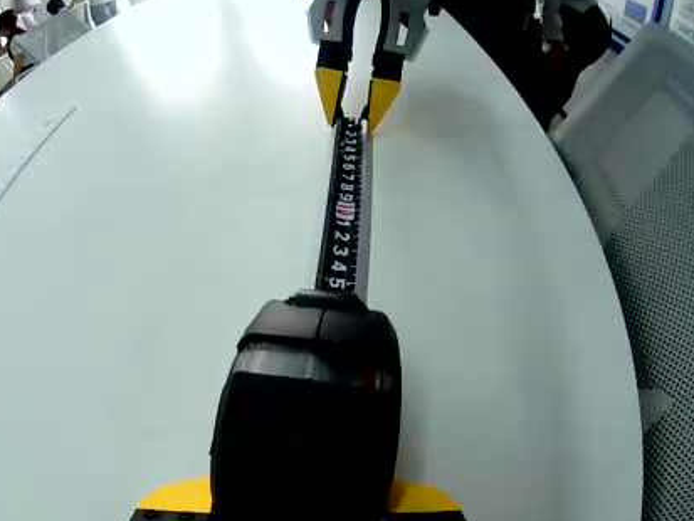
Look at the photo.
In this image, the depth of the black tape measure at column 304, row 432 is roughly 7 centimeters.
Measured point to point, the black tape measure at column 304, row 432 and the spot at pixel column 515, row 387 are 13 centimeters apart.
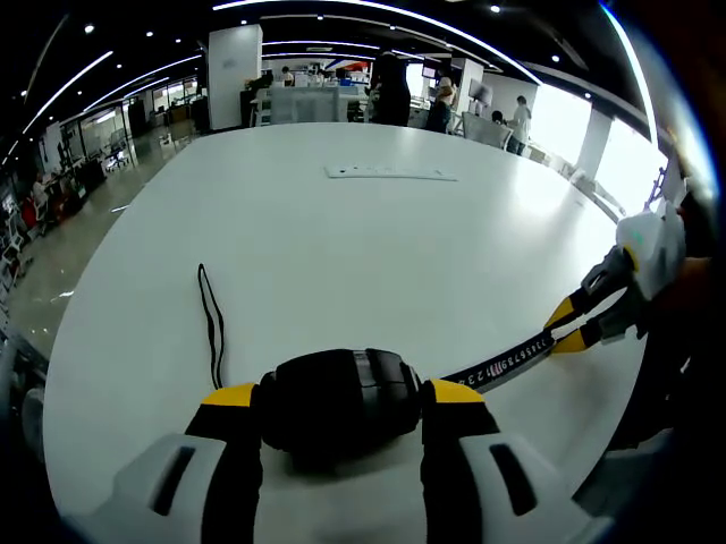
In this image, the depth of the black tape measure case at column 335, row 399 is roughly 8 centimeters.
Measured point to point, the black tape measure case at column 335, row 399 and the spot at pixel column 356, row 79 are 635 centimeters apart.
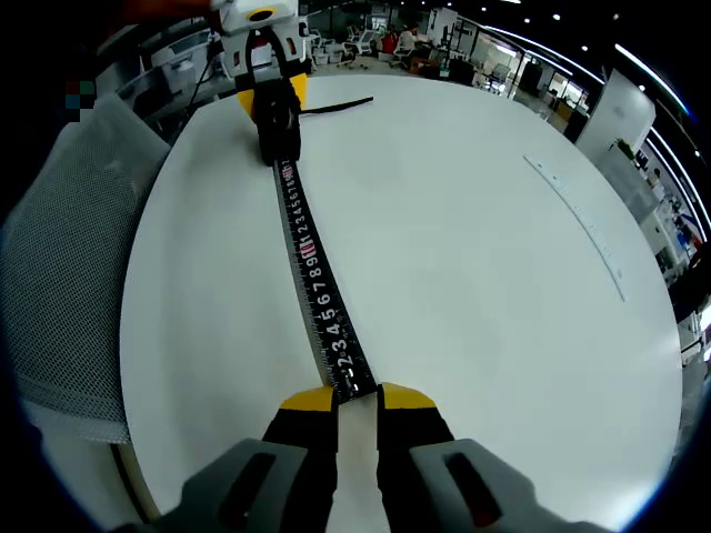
In this image, the depth of the spot at pixel column 451, row 401 is roughly 13 centimeters.
Measured point to point, the case at column 278, row 128 and the blade at column 310, row 273 are 16 centimeters apart.
